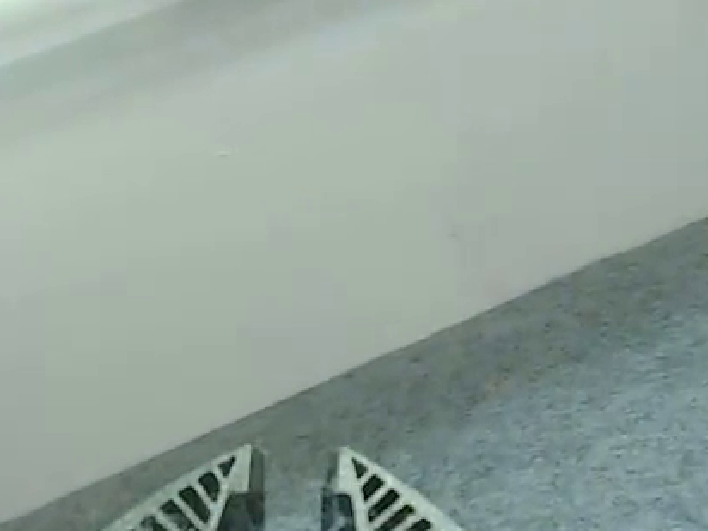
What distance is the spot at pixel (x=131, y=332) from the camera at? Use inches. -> about 18.1 in
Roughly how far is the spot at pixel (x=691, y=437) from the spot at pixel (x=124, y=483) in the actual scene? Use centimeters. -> about 31.8 cm
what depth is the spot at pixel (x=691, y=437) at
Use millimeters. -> about 343 mm
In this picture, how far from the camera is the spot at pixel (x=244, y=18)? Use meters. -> about 0.437 m
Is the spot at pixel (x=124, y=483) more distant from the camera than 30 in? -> no
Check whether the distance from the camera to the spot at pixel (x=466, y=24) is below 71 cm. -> yes
